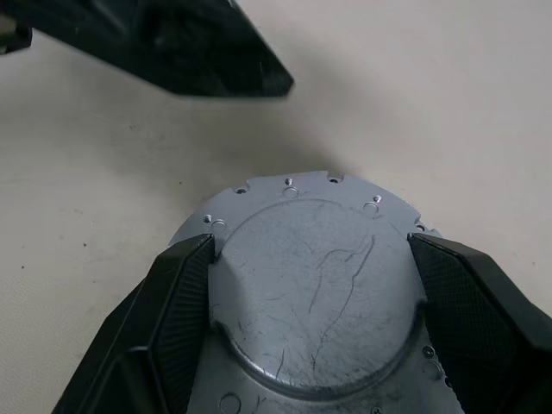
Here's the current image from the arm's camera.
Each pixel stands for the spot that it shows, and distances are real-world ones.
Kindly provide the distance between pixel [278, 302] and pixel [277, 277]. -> roughly 0.7 cm
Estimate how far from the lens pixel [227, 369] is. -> roughly 7.9 cm
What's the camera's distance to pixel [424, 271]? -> roughly 8.8 cm
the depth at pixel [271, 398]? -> roughly 7.5 cm
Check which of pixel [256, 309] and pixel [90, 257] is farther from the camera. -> pixel [90, 257]
